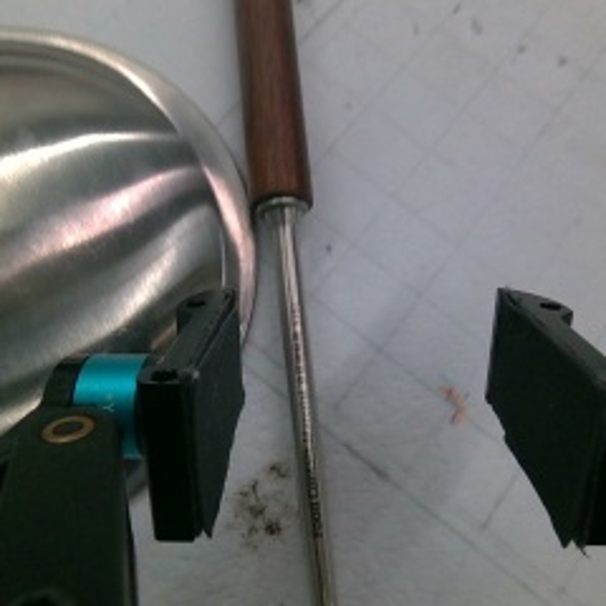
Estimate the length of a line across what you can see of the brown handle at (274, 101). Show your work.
Real size ~ 1.5 cm
Edges: (244, 105), (299, 99)
Size in the image = sqrt((299 - 244)**2 + (105 - 99)**2) = 55 px
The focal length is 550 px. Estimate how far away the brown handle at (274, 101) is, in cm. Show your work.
Depth = focal length * real size / size in the image = 550 * 1.5 / 55 = 15.0 cm
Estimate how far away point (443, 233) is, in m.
0.161
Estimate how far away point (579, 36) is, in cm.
18.4
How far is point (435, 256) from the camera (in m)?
0.159
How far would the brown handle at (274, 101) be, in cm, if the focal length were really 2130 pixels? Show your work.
Depth = focal length * real size / size in the image = 2130 * 1.5 / 55 = 58.1 cm
